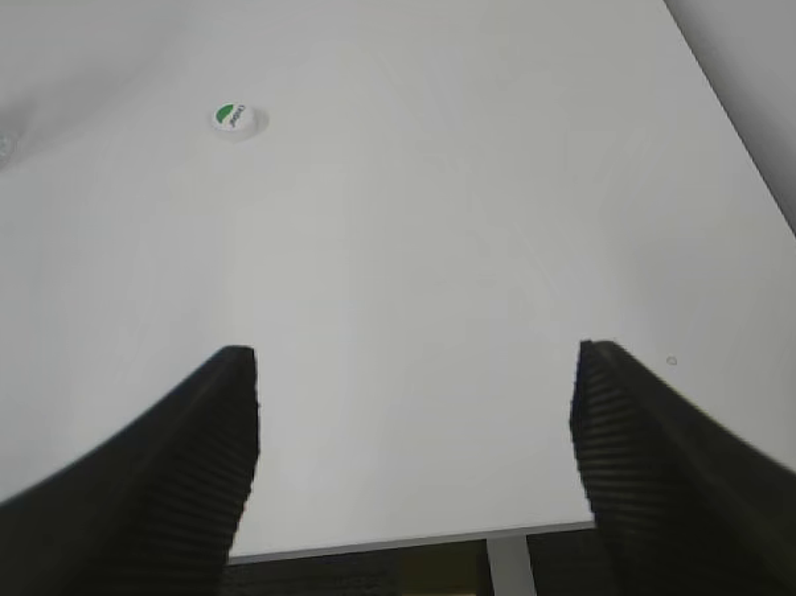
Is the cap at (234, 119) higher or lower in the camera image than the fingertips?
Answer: higher
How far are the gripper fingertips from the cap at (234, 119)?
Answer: 14.2in
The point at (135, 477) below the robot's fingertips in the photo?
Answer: yes
